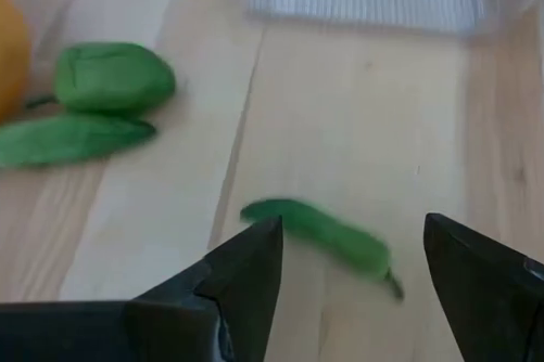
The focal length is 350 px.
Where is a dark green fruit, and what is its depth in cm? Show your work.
Location: (68, 138)
Opposite edges: (65, 114), (70, 161)
Apparent size = √((70 − 65)² + (161 − 114)²) = 47 px
Physical size ≈ 1.7 cm
Distance = focal length × physical size ÷ apparent size = 350 × 1.7 ÷ 47 = 12.7 cm
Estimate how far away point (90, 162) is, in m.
0.13
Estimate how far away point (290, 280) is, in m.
0.12
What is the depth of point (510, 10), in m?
0.17
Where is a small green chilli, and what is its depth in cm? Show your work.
Location: (359, 249)
Opposite edges: (257, 201), (391, 270)
Apparent size = √((391 − 257)² + (270 − 201)²) = 151 px
Physical size ≈ 5.4 cm
Distance = focal length × physical size ÷ apparent size = 350 × 5.4 ÷ 151 = 12.5 cm
